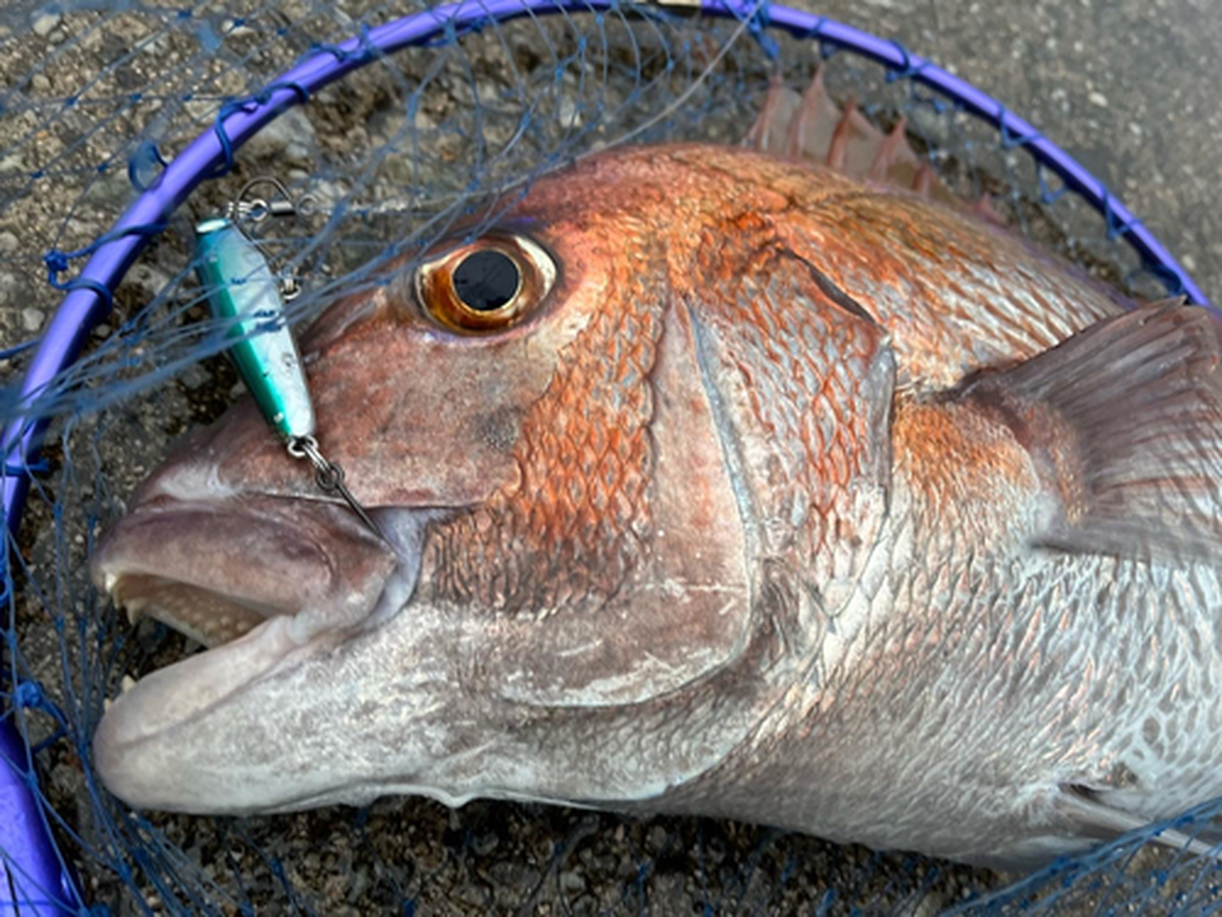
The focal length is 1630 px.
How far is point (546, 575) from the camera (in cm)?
33.5
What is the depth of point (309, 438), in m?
0.33
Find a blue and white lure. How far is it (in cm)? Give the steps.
Position in the image: (265, 331)
Edges: (223, 216), (380, 536)
Span in pixels = √((380 − 223)² + (536 − 216)²) = 356 px
Real span ≈ 7.6 cm
Distance from the camera = focal length × real span / span in pixels = 1630 × 7.6 / 356 = 34.8 cm
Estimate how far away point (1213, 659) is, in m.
0.41
